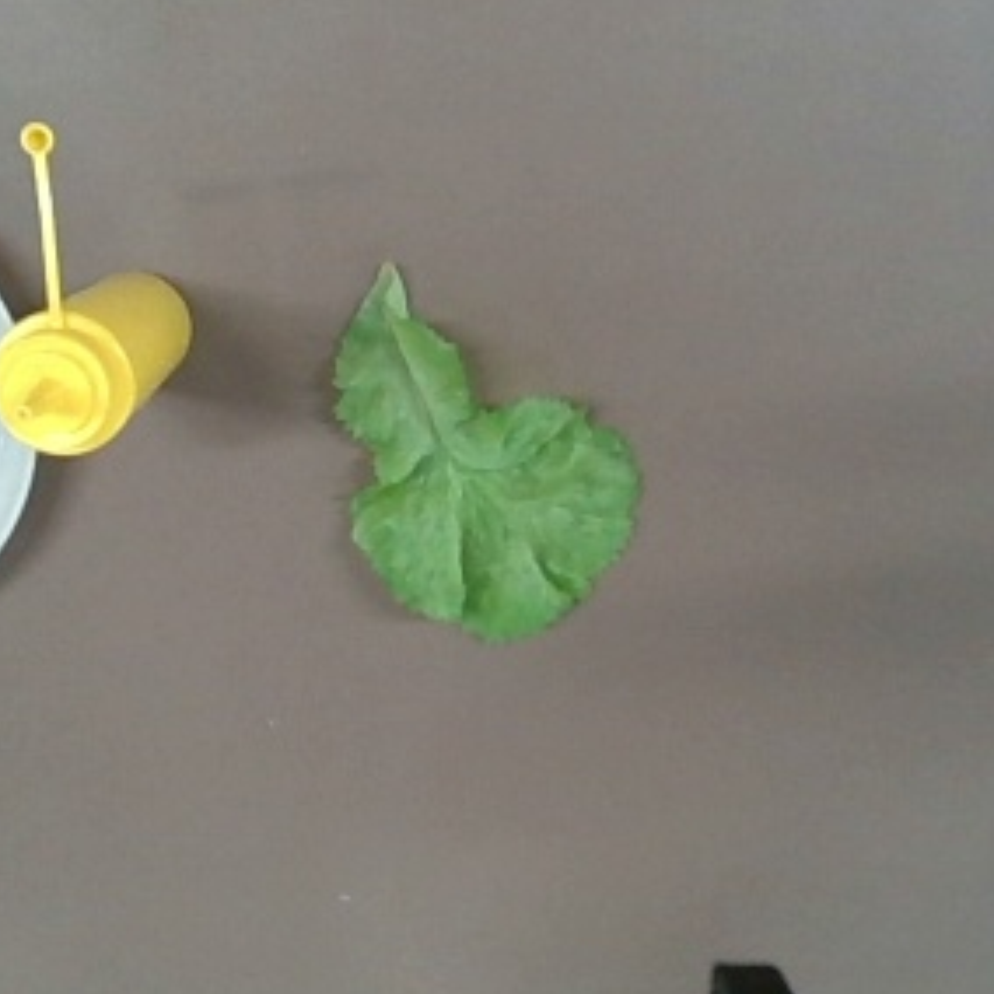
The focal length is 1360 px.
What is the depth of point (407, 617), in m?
0.607
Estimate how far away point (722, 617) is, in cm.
60.9
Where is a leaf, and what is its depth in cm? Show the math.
Position in the image: (495, 512)
Edges: (336, 390), (592, 579)
Apparent size = sqrt((592 - 336)^2 + (579 - 390)^2) = 318 px
Physical size: about 14.0 cm
Depth = focal length * physical size / apparent size = 1360 * 14.0 / 318 = 59.9 cm
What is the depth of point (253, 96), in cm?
54.6
